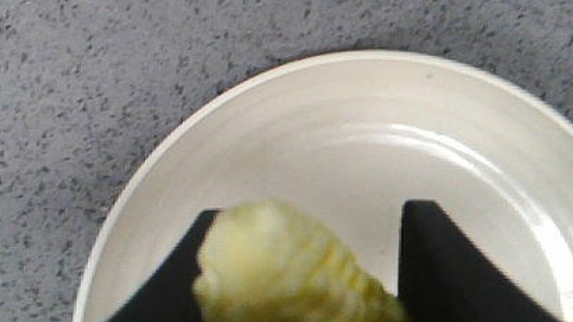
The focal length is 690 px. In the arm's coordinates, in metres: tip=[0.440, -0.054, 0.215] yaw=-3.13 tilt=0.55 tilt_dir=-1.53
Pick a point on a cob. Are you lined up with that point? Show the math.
Cob: at (304, 318)
Where the gripper would land: (318, 247)
Error right in the picture ≈ -0.002 m
Error up in the picture ≈ -0.007 m
Picture right, in the arm's axes = (cos(yaw), sin(yaw)) = (cos(-3.13), sin(-3.13)) = (-1.000, -0.012)
Picture up, in the arm's axes = (-sin(yaw), cos(yaw)) = (0.012, -1.000)
Move = error right × picture right + error up × picture up = -0.002 × (-1.000, -0.012) + (-0.007) × (0.012, -1.000) = (0.002, 0.007) m
New position = tip + move = (0.440, -0.054) + (0.002, 0.007) = (0.442, -0.047) m
Length of the move = √(0.002² + 0.007²) = 0.007 m
Lined up (within 0.02 m)? 0.007 < 0.02, so yes
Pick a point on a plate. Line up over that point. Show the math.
Plate: at (484, 151)
Where the gripper would land: (318, 247)
Error right in the picture ≈ 0.060 m
Error up in the picture ≈ 0.024 m
Picture right, in the arm's axes = (cos(yaw), sin(yaw)) = (cos(-3.13), sin(-3.13)) = (-1.000, -0.012)
Picture up, in the arm's axes = (-sin(yaw), cos(yaw)) = (0.012, -1.000)
Move = error right × picture right + error up × picture up = 0.060 × (-1.000, -0.012) + 0.024 × (0.012, -1.000) = (-0.060, -0.025) m
New position = tip + move = (0.440, -0.054) + (-0.060, -0.025) = (0.380, -0.079) m
Length of the move = √((-0.060)² + (-0.025)²) = 0.065 m
Lined up to begin with (within 0.02 m)? 0.065 ≥ 0.02, so no
